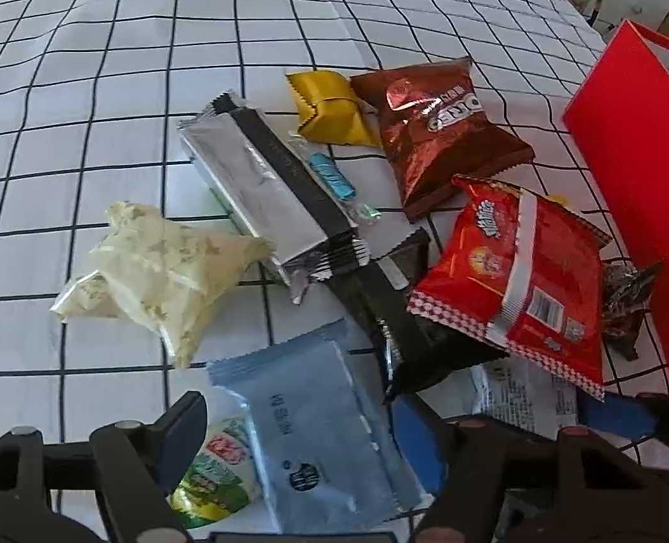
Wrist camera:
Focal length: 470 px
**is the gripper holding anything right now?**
it doesn't look like it's gripping anything, as its jaws are open around the packets near the bottom.

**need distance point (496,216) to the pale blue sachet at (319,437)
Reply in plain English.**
Point (496,216) and the pale blue sachet at (319,437) are 12.8 cm apart.

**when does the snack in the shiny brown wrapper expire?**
i can't tell its expiry date from this photo.

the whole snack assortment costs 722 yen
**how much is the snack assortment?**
722 yen

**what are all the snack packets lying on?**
a white surface with a black grid

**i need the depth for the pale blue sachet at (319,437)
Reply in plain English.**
The range from the camera to the pale blue sachet at (319,437) is 17.3 cm.

